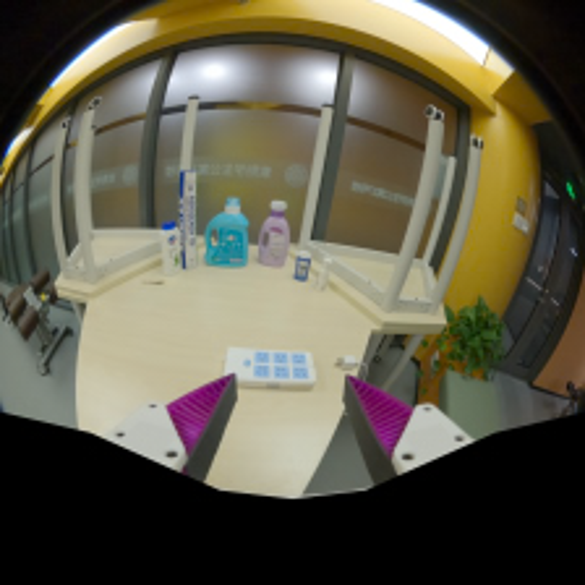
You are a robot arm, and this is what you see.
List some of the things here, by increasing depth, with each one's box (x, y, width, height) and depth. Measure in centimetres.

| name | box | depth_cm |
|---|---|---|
| small white plastic object | [104, 402, 84, 68] | 6.7 |
| small white plastic object | [392, 402, 81, 73] | 6.9 |
| white pill organizer box | [225, 347, 91, 42] | 48.2 |
| small white plastic object | [334, 355, 26, 16] | 55.8 |
| small white bottle | [159, 222, 21, 55] | 72.4 |
| white pill organizer box | [180, 170, 18, 99] | 83.1 |
| teal detergent bottle | [206, 198, 42, 68] | 83.9 |
| purple detergent bottle | [259, 201, 31, 65] | 89.2 |
| green potted plant | [420, 298, 84, 96] | 89.2 |

